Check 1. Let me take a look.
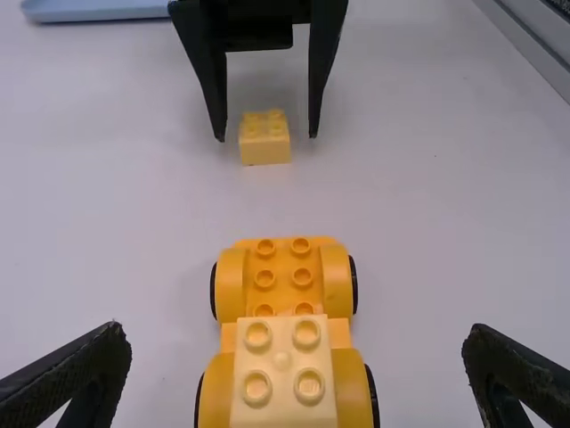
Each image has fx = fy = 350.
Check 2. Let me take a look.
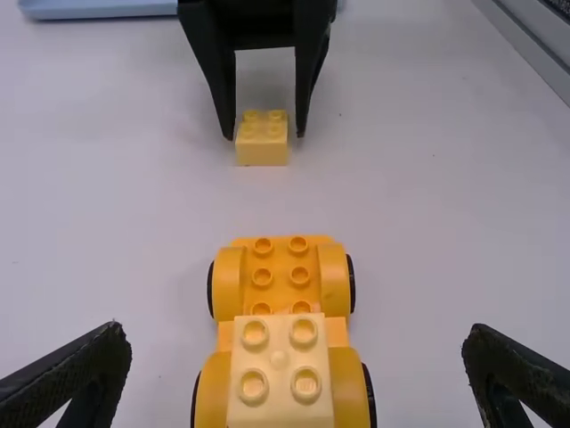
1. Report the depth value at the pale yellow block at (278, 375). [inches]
4 inches
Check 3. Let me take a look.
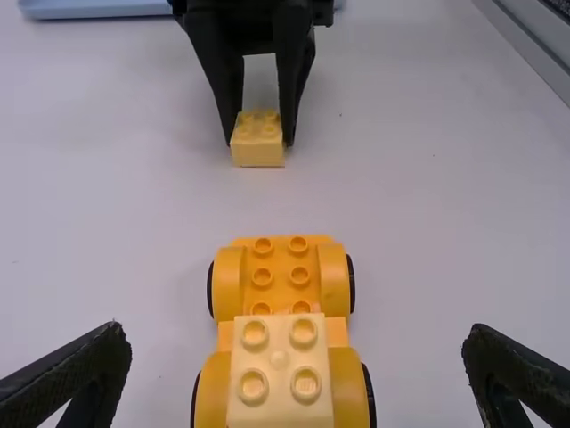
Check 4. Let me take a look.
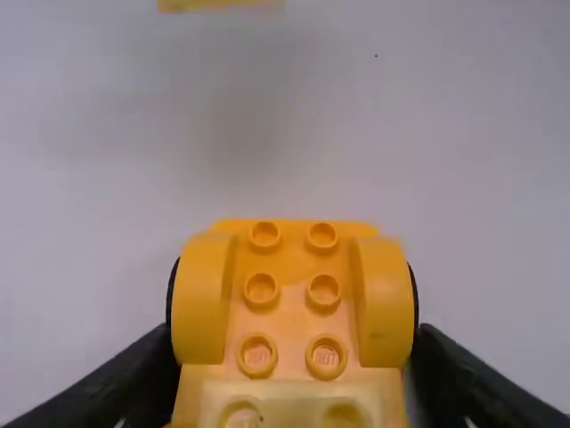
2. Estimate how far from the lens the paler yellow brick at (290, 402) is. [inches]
3 inches
